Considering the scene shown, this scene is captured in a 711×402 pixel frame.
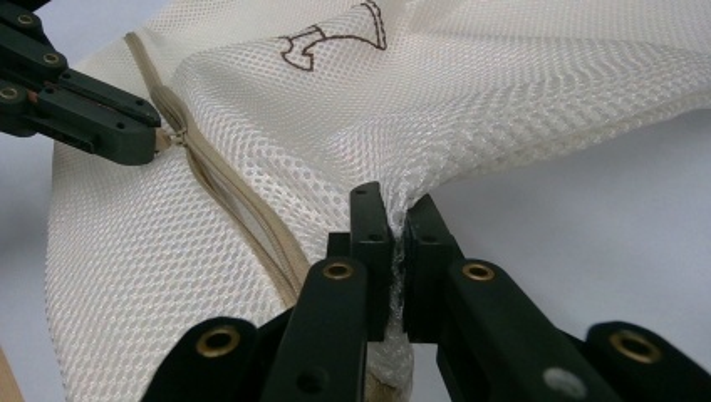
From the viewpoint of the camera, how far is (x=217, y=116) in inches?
6.45

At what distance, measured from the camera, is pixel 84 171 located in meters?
0.18

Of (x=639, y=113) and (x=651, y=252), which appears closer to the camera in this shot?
(x=639, y=113)

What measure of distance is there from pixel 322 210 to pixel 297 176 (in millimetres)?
19

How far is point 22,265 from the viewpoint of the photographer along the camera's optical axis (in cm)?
22.6

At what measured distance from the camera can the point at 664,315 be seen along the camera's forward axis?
0.15 meters

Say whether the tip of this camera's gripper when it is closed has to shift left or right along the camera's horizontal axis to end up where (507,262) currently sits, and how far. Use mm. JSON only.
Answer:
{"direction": "right", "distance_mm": 64}

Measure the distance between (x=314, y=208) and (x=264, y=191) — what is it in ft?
0.07

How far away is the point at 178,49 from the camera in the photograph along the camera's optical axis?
286 mm

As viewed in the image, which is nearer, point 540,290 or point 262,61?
point 540,290

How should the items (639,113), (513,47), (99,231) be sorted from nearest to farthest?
(639,113)
(99,231)
(513,47)

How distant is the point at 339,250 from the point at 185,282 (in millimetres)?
64

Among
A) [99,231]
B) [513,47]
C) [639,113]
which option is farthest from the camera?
[513,47]

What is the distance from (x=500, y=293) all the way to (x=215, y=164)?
0.12 m

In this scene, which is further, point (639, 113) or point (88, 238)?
point (88, 238)

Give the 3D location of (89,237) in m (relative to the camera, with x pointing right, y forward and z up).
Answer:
(-0.118, 0.161, -0.016)

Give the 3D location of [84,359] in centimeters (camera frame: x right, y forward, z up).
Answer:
(-8.5, 11.4, -5.0)

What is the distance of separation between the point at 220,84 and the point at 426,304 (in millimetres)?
167

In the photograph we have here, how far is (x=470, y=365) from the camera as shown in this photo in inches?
2.49

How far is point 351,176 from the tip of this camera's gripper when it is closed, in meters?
0.03

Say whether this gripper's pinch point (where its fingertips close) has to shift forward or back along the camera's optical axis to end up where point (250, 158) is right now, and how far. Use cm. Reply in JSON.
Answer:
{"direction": "forward", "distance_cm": 2.7}

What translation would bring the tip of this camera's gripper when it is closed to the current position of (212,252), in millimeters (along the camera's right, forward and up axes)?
(-58, 12, -11)

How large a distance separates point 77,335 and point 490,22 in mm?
274

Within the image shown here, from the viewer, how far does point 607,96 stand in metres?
0.12

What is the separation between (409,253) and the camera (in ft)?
0.27

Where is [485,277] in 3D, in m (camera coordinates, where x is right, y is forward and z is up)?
(0.025, 0.069, -0.015)

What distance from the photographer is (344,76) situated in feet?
0.77
